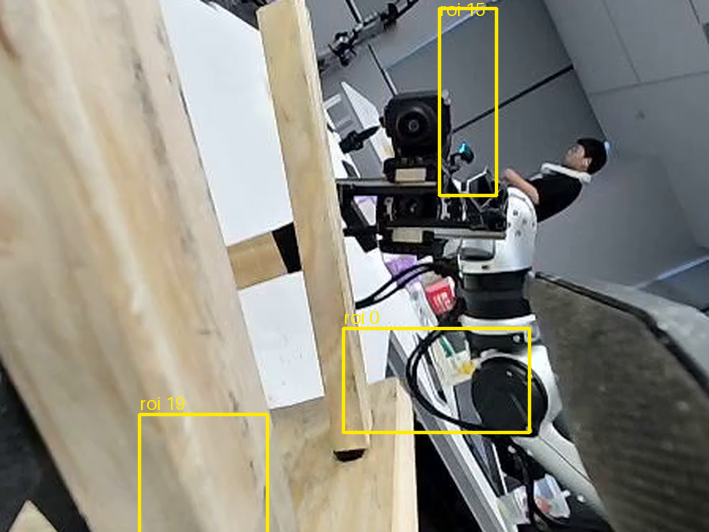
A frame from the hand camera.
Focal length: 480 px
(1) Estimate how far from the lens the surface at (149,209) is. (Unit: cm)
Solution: 6 cm
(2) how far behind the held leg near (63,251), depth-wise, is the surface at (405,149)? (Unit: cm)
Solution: 26 cm
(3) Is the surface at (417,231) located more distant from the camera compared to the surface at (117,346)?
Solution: yep
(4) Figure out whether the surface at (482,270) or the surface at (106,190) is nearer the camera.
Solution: the surface at (106,190)
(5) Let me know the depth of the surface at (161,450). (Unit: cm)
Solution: 6 cm
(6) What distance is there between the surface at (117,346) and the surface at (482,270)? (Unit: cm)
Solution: 39 cm
